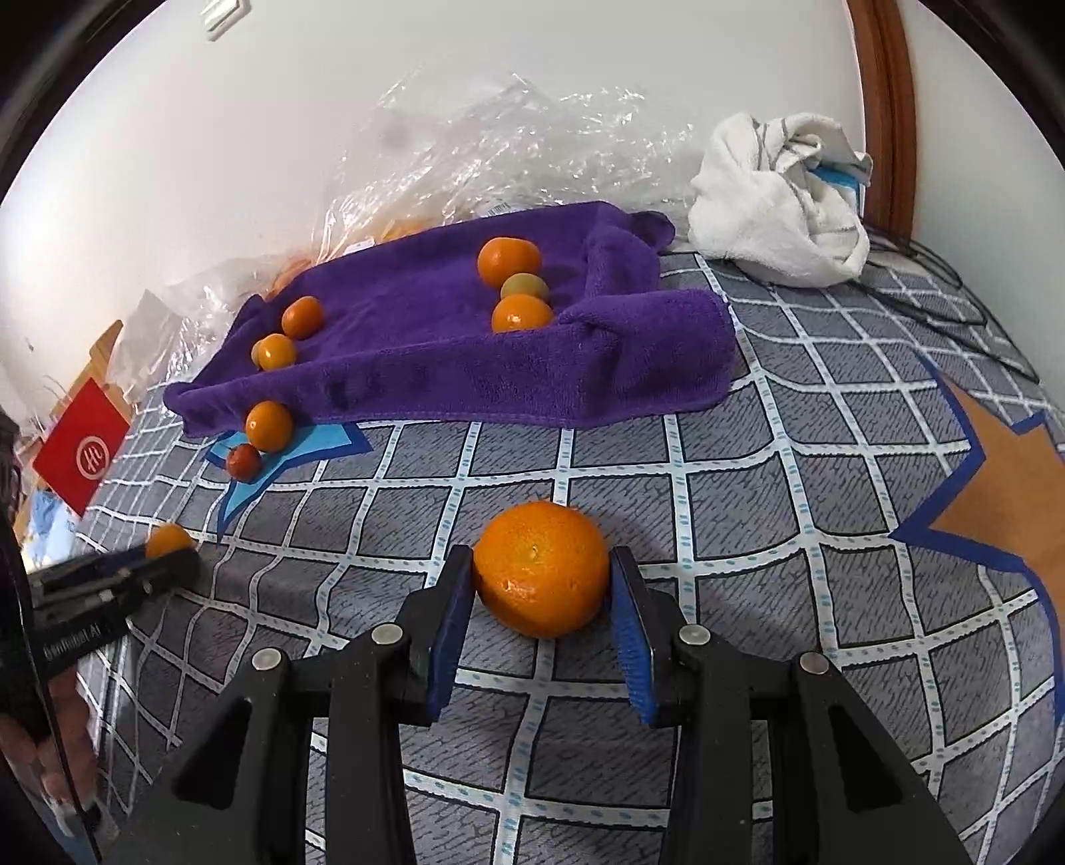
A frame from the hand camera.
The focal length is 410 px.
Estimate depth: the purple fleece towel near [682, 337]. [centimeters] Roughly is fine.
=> It's 14 cm away.
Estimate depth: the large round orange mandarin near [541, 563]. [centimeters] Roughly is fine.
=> It's 10 cm away.
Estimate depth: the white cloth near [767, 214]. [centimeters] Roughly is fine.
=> It's 18 cm away.
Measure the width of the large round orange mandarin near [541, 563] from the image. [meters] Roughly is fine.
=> Roughly 0.04 m.
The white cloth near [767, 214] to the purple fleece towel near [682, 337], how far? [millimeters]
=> They're about 130 mm apart.
